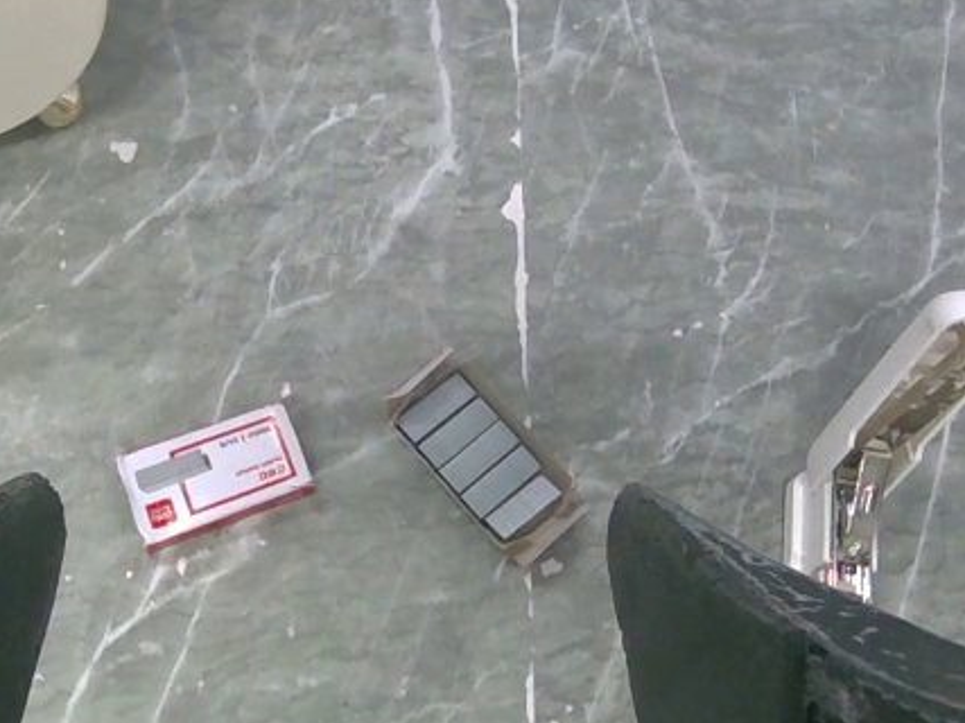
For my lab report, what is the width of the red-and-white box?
About 3.8 centimeters.
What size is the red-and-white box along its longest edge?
About 6.7 centimeters.
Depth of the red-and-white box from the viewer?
About 37.4 centimeters.
